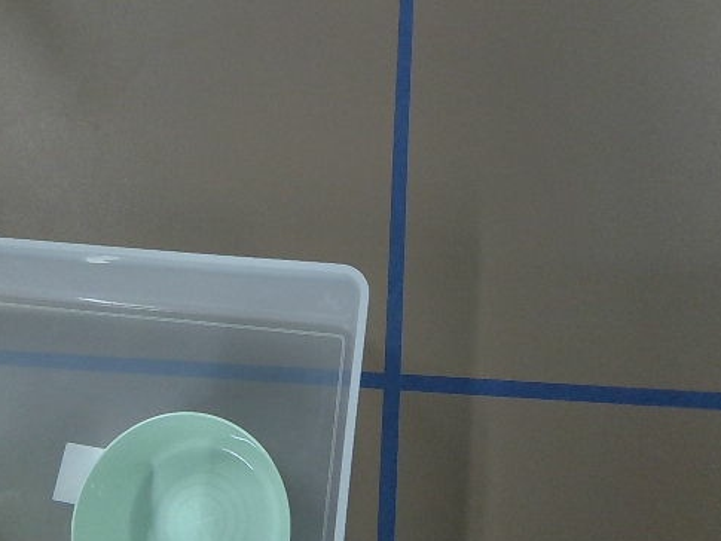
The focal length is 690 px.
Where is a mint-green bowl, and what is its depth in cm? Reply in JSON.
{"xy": [182, 510], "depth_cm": 41.0}
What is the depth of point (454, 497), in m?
0.40
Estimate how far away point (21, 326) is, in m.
0.46
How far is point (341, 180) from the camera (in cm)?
46.1
